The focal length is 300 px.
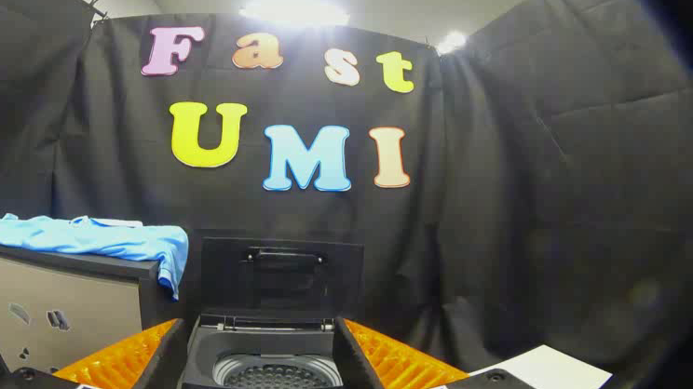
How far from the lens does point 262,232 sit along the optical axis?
1.132m

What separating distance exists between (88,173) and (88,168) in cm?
2.2

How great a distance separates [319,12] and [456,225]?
242.1 cm

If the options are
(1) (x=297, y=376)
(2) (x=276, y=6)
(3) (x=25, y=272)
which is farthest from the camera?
(2) (x=276, y=6)

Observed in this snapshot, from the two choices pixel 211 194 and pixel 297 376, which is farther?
pixel 211 194

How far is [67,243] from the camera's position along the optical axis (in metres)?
0.297

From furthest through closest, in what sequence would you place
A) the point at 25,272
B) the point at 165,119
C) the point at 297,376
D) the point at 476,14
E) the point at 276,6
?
the point at 276,6, the point at 476,14, the point at 165,119, the point at 297,376, the point at 25,272

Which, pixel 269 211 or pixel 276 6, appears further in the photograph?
pixel 276 6

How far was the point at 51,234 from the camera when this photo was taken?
11.66 inches

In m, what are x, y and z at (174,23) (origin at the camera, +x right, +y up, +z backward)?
(-0.753, 0.976, -1.077)

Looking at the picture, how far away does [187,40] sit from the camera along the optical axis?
1.098 meters

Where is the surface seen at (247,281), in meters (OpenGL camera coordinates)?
(-0.211, -0.221, -0.618)

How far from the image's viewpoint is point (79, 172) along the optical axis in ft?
2.723

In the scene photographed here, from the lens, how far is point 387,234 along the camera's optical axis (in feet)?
4.189

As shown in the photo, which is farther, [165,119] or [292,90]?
[292,90]

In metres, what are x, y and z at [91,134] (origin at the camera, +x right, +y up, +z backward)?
(-0.966, 0.291, -0.860)

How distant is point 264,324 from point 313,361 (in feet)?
0.509

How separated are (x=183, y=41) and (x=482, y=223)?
1.567 metres

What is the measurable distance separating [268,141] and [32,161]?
3.146ft

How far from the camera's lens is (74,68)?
81.2 centimetres

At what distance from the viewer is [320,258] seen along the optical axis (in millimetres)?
654

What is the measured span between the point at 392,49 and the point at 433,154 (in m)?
0.658

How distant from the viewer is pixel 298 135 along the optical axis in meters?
1.203
